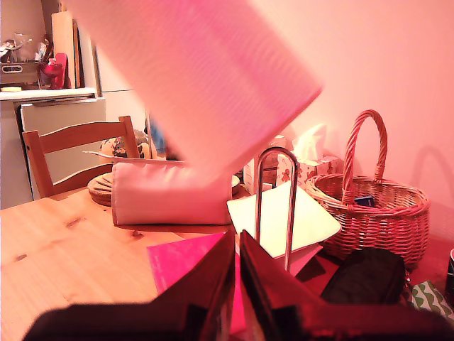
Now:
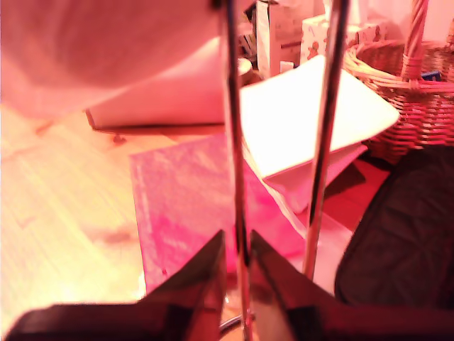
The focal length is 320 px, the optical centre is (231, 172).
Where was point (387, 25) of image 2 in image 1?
[337, 161]
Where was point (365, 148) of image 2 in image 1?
[321, 247]
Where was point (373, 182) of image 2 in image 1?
[330, 273]
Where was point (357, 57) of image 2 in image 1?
[315, 184]
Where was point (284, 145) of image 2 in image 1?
[268, 243]
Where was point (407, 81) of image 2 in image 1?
[346, 205]
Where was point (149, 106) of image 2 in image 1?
[163, 210]
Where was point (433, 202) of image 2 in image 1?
[364, 284]
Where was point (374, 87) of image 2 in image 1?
[326, 207]
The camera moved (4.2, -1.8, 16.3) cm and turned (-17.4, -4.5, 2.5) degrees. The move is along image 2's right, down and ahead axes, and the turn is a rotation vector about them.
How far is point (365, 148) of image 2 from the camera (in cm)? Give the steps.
In image 1: (321, 247)
Lens distortion: small
Without the rotation = (321, 247) rotated by (17.4, 4.5, -2.5) degrees = (348, 145)
Parallax in x = 348 − 365 = -17 px
Pixels from centre = 348 − 231 = 117 px
Depth = (focal length × move right − pixels from centre × move ahead) ÷ parallax = (320 × 4.2 − 117 × 16.3) ÷ (-17) = (1344 − 1907.1) ÷ (-17) = -563.1 ÷ (-17) = 33.1 cm
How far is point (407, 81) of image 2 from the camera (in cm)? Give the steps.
In image 1: (346, 205)
Lens distortion: small
Without the rotation = (346, 205) rotated by (17.4, 4.5, -2.5) degrees = (377, 100)
Parallax in x = 377 − 407 = -30 px
Pixels from centre = 377 − 231 = 146 px
Depth = (focal length × move right − pixels from centre × move ahead) ÷ parallax = (320 × 4.2 − 146 × 16.3) ÷ (-30) = (1344 − 2379.8) ÷ (-30) = -1035.8 ÷ (-30) = 34.5 cm
